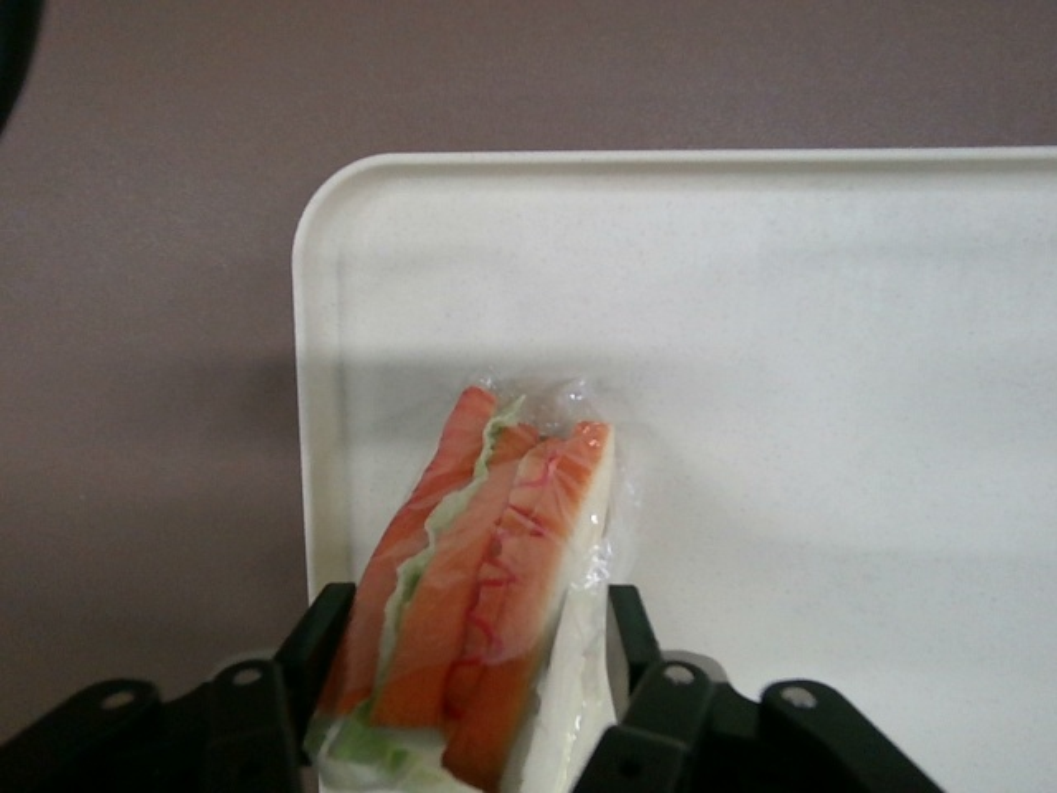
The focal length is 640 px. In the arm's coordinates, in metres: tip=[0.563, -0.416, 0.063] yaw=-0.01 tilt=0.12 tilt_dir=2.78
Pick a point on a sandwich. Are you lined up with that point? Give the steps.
Sandwich: pixel (488, 579)
Going straight down, the gripper lands at: (485, 610)
Gap right in the image: about 0.006 m
Gap up in the image: about 0.018 m
Image right, in the arm's axes = (cos(yaw), sin(yaw)) = (cos(-0.01), sin(-0.01)) = (1.000, -0.010)
Image up, in the arm's axes = (-sin(yaw), cos(yaw)) = (0.010, 1.000)
Move = gap right * image right + gap up * image up = 0.006 * (1.000, -0.010) + 0.018 * (0.010, 1.000) = (0.006, 0.018) m
Goal = tip + move = (0.563, -0.416) + (0.006, 0.018) = (0.569, -0.398) m
Distance to move = sqrt(0.006^2 + 0.018^2) = 0.019 m
Lined up (within 0.02 m)? 0.019 < 0.02, so yes
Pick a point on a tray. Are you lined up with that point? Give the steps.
Tray: pixel (793, 331)
Going straight down, the gripper lands at: (485, 610)
Gap right in the image: about 0.090 m
Gap up in the image: about 0.070 m
Image right, in the arm's axes = (cos(yaw), sin(yaw)) = (cos(-0.01), sin(-0.01)) = (1.000, -0.010)
Image up, in the arm's axes = (-sin(yaw), cos(yaw)) = (0.010, 1.000)
Move = gap right * image right + gap up * image up = 0.090 * (1.000, -0.010) + 0.070 * (0.010, 1.000) = (0.091, 0.069) m
Goal = tip + move = (0.563, -0.416) + (0.091, 0.069) = (0.654, -0.347) m
Distance to move = sqrt(0.091^2 + 0.069^2) = 0.114 m
Lined up (within 0.02 m)? 0.114 >= 0.02, so no
